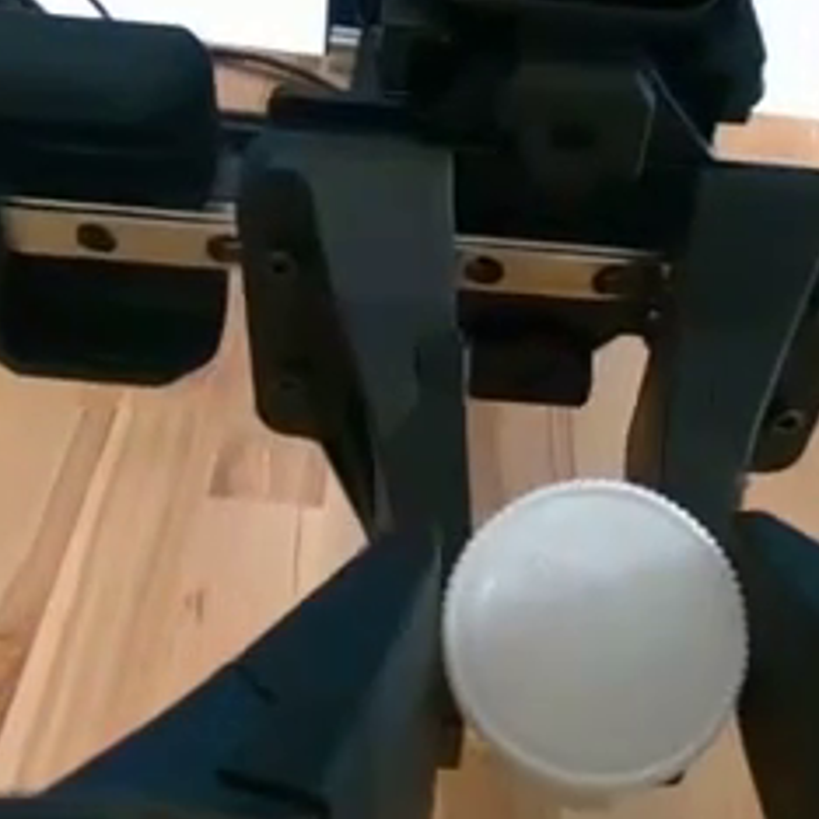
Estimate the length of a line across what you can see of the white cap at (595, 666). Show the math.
Real size ≈ 2.5 cm
Endpoints: (595, 481), (595, 796)
Apparent size = 796 - 481 = 315 px
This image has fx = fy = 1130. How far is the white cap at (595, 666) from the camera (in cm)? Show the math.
Distance from the camera = focal length × real size / apparent size = 1130 × 2.5 / 315 = 9.0 cm
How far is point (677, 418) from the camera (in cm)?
15.3
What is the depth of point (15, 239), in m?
0.174
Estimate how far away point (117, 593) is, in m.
0.389
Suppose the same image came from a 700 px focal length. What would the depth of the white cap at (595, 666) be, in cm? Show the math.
Distance from the camera = focal length × real size / apparent size = 700 × 2.5 / 315 = 5.6 cm
